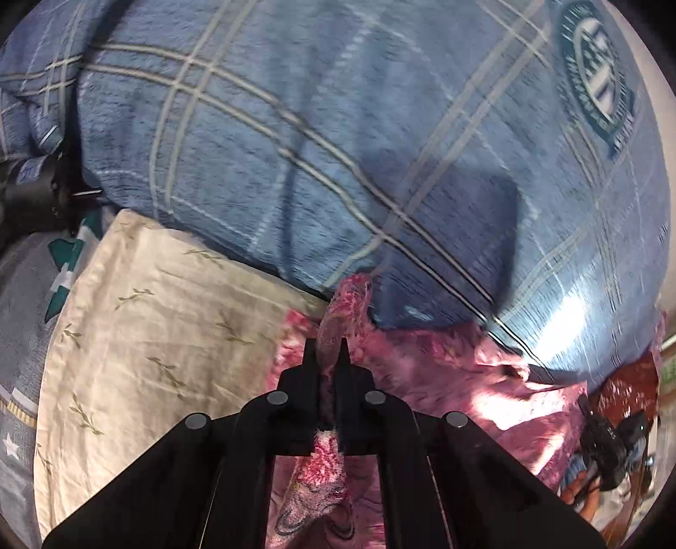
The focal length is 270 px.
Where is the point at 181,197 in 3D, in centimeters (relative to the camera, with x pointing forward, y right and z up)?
(14.0, -9.7, 4.9)

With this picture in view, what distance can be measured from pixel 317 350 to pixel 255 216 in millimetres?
87

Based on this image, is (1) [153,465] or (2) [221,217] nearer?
(1) [153,465]

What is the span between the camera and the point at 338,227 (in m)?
0.154

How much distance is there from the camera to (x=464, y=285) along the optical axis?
180mm

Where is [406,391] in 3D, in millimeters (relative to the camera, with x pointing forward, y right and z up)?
(168, 48, -82)

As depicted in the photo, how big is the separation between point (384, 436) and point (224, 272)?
135mm

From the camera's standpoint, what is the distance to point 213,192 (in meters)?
0.139

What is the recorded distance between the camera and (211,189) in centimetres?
13.8

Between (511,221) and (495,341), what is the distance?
129 millimetres

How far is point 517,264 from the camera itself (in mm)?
169

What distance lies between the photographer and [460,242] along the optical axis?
0.523 ft

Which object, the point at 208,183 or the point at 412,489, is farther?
the point at 208,183

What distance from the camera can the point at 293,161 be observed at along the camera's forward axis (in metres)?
0.129

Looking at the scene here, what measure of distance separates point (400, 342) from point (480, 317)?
0.076 meters

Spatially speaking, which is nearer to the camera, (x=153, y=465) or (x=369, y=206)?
(x=153, y=465)

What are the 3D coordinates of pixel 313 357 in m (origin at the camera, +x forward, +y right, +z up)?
(0.106, -0.010, -0.035)

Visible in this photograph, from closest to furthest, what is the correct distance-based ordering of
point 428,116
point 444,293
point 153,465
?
point 153,465 → point 428,116 → point 444,293

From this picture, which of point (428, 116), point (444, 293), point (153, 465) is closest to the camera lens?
point (153, 465)

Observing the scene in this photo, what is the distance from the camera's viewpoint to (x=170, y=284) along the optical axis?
5.43 inches

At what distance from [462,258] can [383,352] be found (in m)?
0.085

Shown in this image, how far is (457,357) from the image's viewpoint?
0.201m

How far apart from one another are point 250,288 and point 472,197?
0.487 feet
